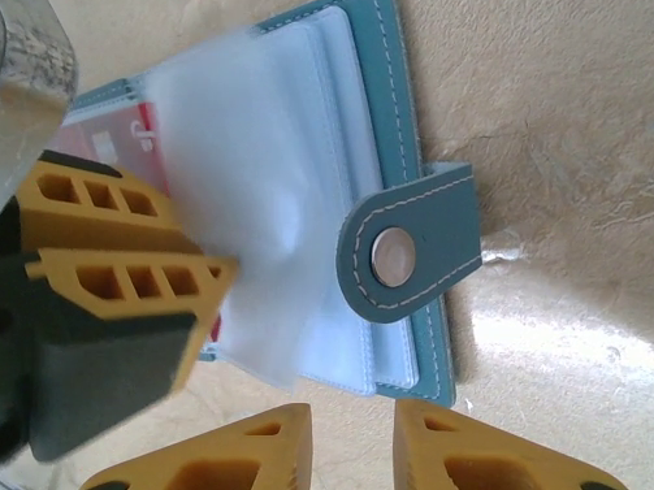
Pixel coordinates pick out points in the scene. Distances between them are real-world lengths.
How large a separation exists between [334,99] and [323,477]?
0.13 m

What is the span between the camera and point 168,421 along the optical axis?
0.784ft

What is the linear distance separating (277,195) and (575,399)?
0.296 ft

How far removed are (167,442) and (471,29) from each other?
22.5cm

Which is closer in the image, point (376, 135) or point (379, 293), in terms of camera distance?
point (379, 293)

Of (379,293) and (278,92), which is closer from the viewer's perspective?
(379,293)

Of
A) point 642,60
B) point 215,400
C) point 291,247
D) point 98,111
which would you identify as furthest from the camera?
point 215,400

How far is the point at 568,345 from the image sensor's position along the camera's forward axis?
0.369 feet

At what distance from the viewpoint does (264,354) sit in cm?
16.2

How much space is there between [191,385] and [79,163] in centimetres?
10.6

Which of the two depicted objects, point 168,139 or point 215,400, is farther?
point 215,400

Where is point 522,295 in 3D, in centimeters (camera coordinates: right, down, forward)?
(4.5, 1.2, 11.6)

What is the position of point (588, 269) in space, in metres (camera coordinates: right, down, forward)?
(0.055, 0.005, 0.105)

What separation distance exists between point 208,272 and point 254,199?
0.081ft

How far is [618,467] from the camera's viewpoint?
11.4cm

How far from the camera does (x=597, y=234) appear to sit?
10.2cm

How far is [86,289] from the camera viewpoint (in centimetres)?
12.4

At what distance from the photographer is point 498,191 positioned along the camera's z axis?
0.366 feet

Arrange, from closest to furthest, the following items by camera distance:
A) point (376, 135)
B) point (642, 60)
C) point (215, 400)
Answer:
point (642, 60), point (376, 135), point (215, 400)

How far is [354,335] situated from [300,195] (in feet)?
0.13

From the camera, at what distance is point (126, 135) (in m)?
0.17

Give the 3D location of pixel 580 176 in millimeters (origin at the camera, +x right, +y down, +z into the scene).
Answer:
(51, -14, 100)

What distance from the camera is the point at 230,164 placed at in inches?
5.85
